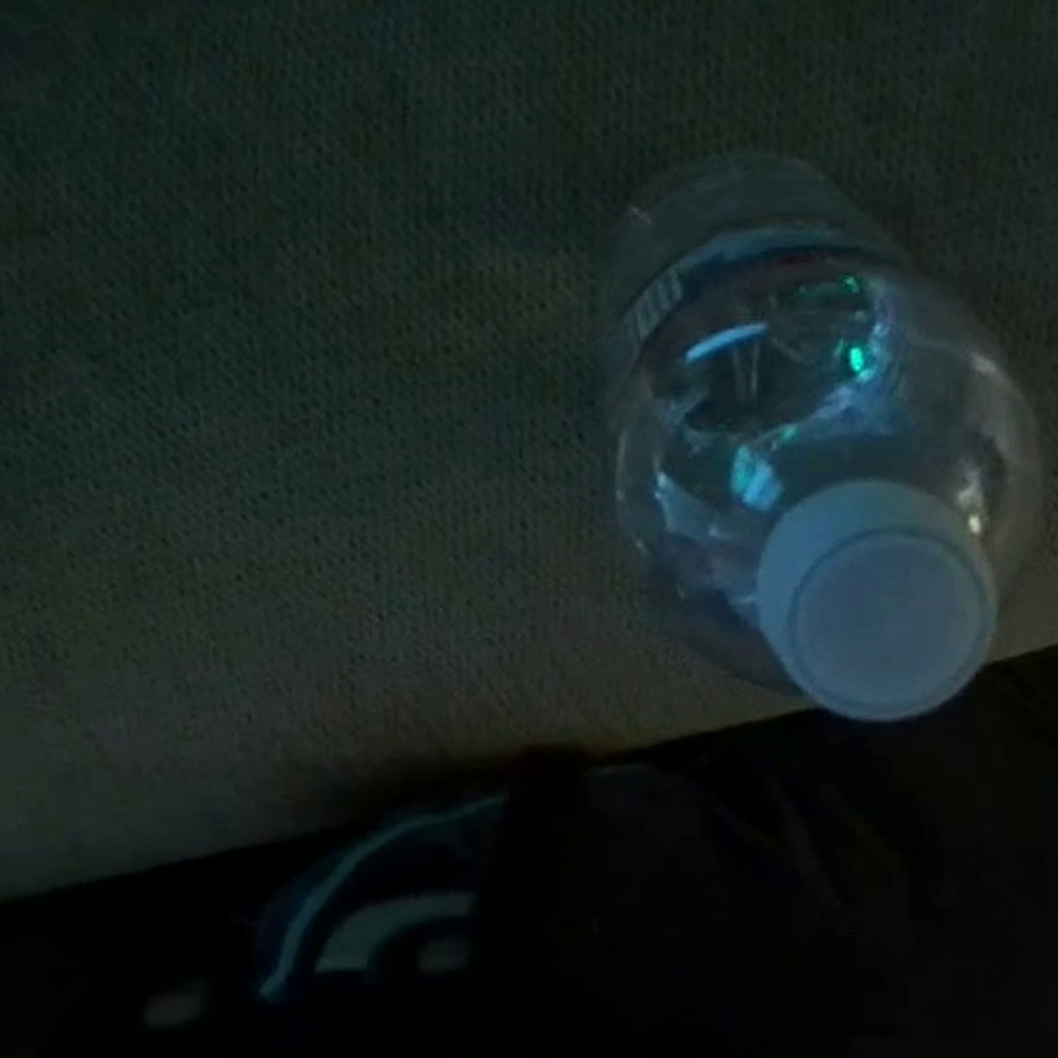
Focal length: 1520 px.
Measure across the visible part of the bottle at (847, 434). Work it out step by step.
Real size ≈ 6.0 cm
Edges: (616, 452), (1032, 421)
Size in the image = √((1032 - 616)² + (452 - 421)²) = 417 px
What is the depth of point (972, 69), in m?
0.352
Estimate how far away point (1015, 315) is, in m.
0.376
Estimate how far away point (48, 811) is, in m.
0.443
